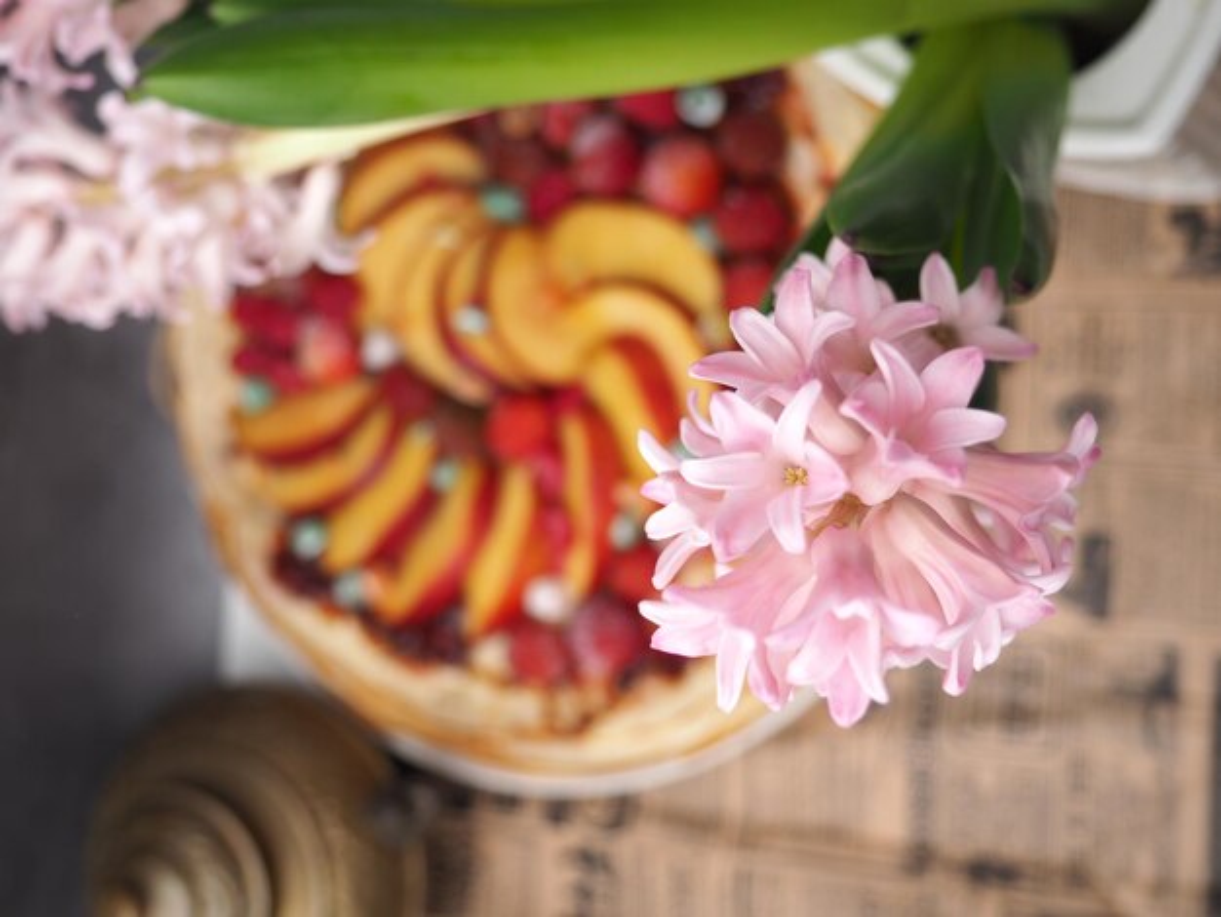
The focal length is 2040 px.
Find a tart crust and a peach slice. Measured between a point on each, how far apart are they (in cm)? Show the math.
Tart crust: pixel (459, 689), depth ≈ 71.3 cm
Peach slice: pixel (582, 320), depth ≈ 66.4 cm
Difference across the image ≈ 13.3 cm
Depth difference = 71.3 - 66.4 = 4.9 cm
Total distance = sqrt(difference across the image^2 + depth difference^2) = sqrt(13.3^2 + 4.9^2) = 14.2 cm
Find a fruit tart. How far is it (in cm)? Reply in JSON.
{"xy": [498, 418], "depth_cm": 69.0}
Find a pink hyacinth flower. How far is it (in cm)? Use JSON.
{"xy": [857, 500], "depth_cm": 38.4}
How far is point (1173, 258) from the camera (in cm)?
62.7
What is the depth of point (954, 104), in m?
0.447
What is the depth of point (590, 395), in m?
0.677
